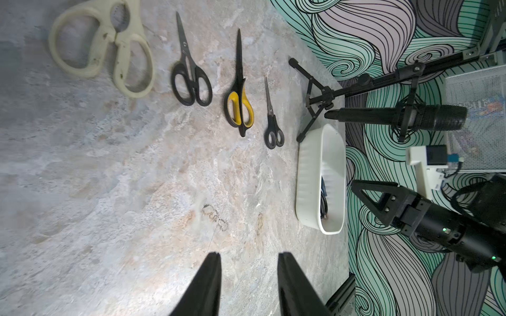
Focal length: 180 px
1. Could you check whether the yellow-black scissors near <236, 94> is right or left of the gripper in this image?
left
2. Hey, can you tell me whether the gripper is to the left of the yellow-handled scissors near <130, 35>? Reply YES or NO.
NO
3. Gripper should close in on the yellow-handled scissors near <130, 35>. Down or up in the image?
up
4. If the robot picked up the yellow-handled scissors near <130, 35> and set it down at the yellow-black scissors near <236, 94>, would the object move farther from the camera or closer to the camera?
farther
